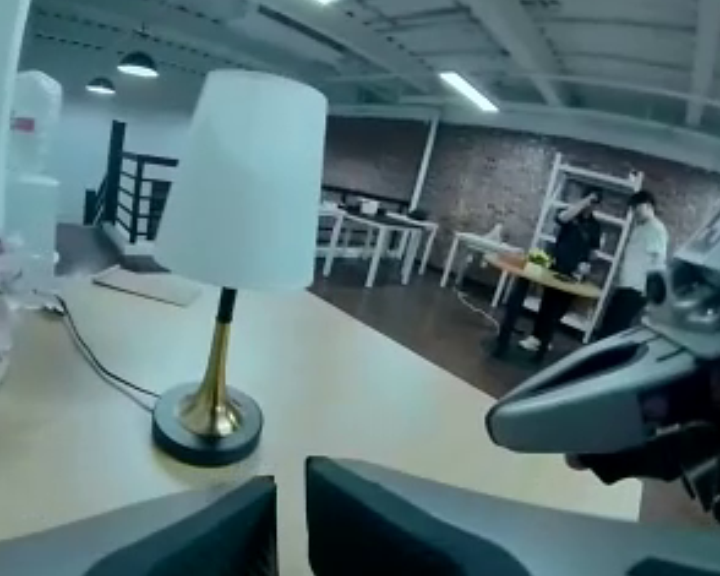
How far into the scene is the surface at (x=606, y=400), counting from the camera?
Around 5.5 inches.
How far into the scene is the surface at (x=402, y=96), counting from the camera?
Around 226.6 inches.
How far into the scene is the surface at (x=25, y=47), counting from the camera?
Around 129.3 inches.
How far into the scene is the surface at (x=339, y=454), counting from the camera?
Around 16.8 inches.
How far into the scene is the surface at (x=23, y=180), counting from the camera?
Around 42.6 inches.
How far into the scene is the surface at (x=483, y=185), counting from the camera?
Around 213.3 inches.
